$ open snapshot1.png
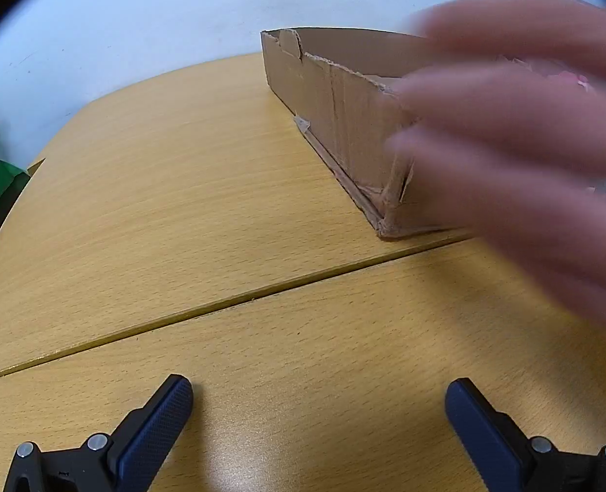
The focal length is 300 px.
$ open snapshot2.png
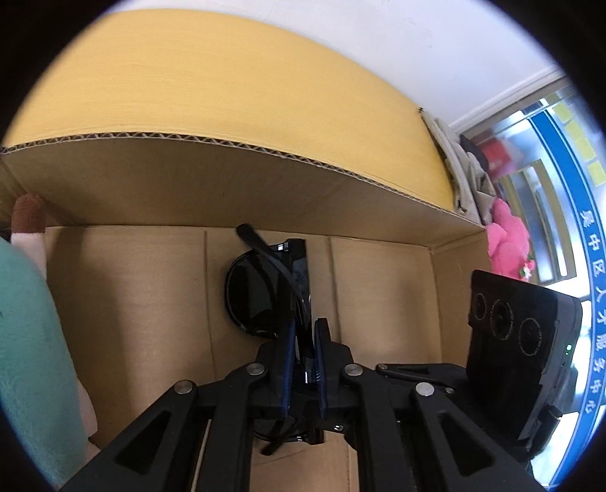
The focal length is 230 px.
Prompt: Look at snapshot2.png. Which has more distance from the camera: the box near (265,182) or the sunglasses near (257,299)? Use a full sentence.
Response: Between the sunglasses near (257,299) and the box near (265,182), the one lying at greater depth is the sunglasses.

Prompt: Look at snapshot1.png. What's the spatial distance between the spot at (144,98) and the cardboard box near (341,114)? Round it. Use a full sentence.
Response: The spot at (144,98) and the cardboard box near (341,114) sit about 46 cm from each other.

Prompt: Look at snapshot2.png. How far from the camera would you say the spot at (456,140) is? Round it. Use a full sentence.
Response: The camera sees the spot at (456,140) at a depth of 49 cm.

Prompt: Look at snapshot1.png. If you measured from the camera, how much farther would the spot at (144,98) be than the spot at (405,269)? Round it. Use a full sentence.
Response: The distance from the camera to the spot at (144,98) minus the distance to the spot at (405,269) comes out to 30 cm.

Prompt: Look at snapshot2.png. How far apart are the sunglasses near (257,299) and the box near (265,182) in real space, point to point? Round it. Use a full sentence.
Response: The distance separating the sunglasses near (257,299) and the box near (265,182) is roughly 7 cm.

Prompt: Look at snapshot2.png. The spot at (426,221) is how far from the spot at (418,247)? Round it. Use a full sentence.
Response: The 3D distance between the spot at (418,247) and the spot at (426,221) comes to 10 cm.

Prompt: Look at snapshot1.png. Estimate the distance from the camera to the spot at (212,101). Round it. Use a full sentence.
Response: The image puts the spot at (212,101) at a depth of 35 cm.

